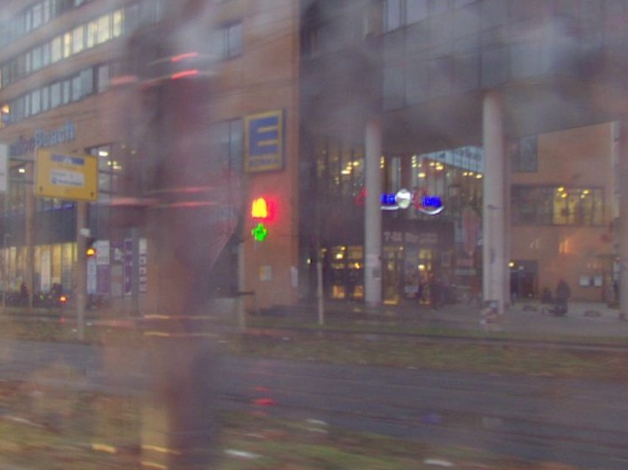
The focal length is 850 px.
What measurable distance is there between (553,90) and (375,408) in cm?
3080

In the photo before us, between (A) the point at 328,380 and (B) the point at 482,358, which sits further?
(B) the point at 482,358

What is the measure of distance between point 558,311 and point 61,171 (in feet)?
84.4

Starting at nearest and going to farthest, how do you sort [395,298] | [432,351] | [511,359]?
[511,359] → [432,351] → [395,298]

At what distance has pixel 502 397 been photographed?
42.8 ft

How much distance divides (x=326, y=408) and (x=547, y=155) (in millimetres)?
65589

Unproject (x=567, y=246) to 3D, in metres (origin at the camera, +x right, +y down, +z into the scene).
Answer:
(20.09, 0.94, 73.82)

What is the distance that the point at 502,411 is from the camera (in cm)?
1152

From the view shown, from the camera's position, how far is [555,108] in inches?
1719

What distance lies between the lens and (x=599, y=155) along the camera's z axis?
7549cm

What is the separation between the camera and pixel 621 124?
148ft

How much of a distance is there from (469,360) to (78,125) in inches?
1671

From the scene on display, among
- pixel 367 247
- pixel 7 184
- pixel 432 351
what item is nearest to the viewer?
pixel 432 351

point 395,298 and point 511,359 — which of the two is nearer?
point 511,359

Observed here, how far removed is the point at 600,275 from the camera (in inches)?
2950

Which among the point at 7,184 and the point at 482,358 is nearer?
the point at 482,358

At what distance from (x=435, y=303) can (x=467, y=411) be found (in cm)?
3226

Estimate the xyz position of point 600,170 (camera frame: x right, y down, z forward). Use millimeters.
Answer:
(22903, -5047, 75341)

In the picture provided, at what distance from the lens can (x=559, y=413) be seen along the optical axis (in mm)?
11293

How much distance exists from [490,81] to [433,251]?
1608 centimetres

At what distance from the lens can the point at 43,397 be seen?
1111cm

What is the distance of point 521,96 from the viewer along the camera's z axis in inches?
1603

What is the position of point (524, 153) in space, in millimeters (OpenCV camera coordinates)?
(17333, -6633, 76869)
